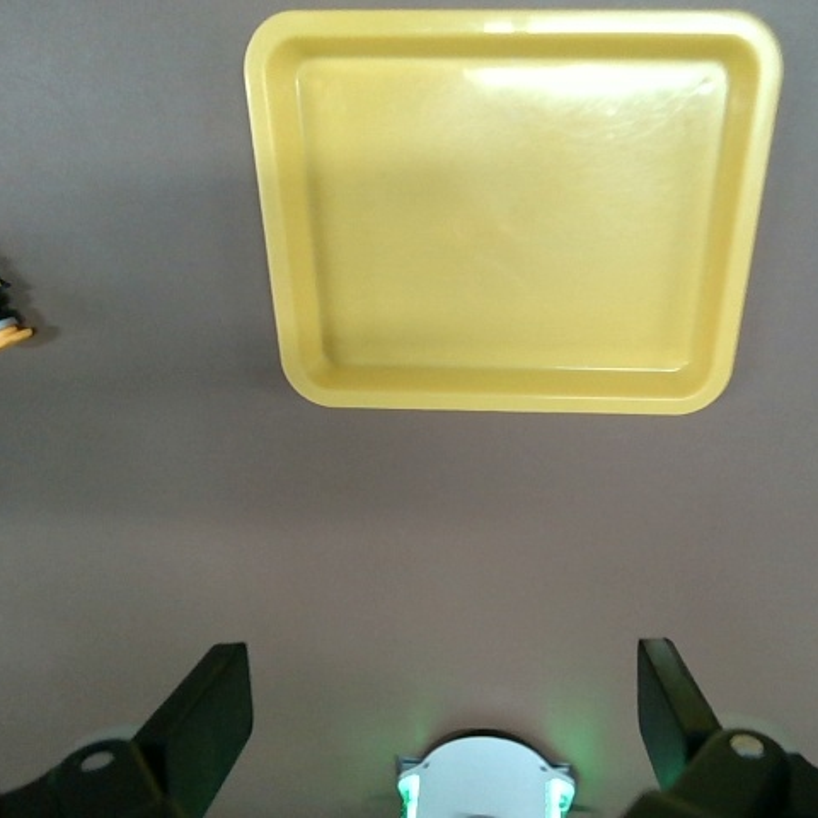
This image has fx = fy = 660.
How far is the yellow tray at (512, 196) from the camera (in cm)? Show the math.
True span ≈ 32.9 cm
Opposite edges: (263, 209), (758, 213)
Apparent span = √((758 − 263)² + (213 − 209)²) = 495 px
Depth = focal length × true span / apparent span = 660 × 32.9 / 495 = 43.9 cm
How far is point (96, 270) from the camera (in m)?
0.499
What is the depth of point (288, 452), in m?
0.556
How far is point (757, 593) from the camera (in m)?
0.591
